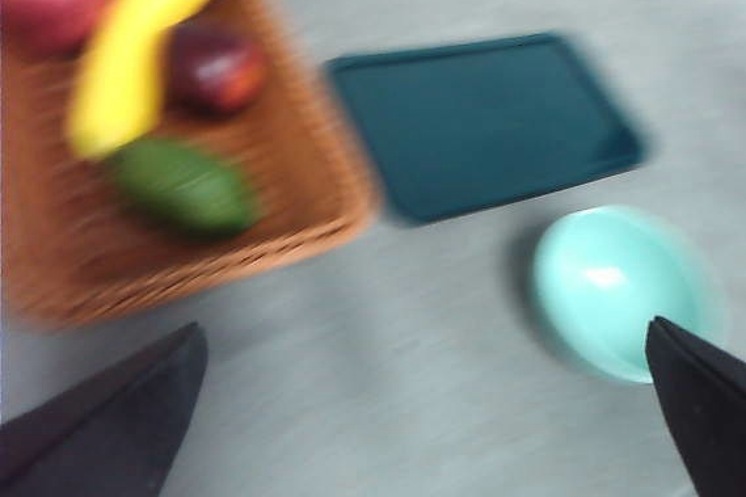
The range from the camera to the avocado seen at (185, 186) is 336 mm.
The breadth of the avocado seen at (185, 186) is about 46 mm.
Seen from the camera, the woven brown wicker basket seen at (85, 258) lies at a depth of 346 mm.
